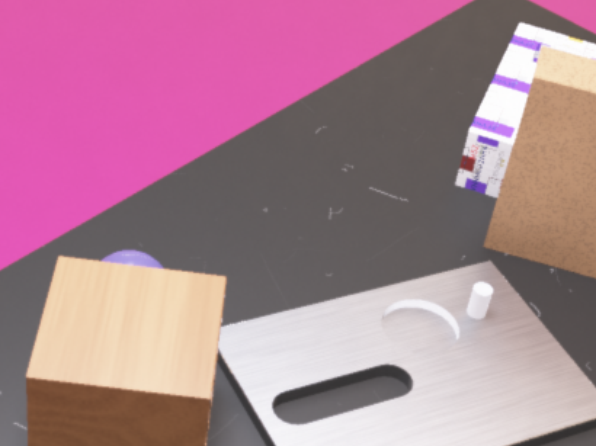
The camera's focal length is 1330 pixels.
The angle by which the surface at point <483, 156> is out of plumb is 0°.
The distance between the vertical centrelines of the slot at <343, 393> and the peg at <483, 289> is 102 mm.
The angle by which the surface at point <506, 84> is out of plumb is 90°.
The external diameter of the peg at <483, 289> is 10 mm.
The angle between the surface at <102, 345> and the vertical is 90°.
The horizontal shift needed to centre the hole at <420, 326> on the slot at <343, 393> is 69 mm.
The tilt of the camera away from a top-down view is 51°.
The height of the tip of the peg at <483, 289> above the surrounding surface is 17 mm.
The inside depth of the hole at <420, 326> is 5 mm.
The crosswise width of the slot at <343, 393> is 23 mm.
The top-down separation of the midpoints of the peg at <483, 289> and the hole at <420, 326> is 35 mm.
